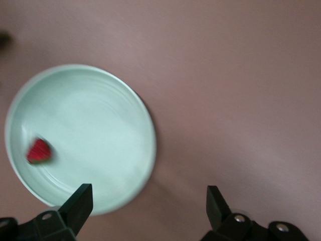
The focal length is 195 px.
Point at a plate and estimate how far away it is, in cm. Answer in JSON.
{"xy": [100, 126], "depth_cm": 27.2}
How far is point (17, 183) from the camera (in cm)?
29.2
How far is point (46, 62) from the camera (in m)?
0.271
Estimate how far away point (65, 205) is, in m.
0.116
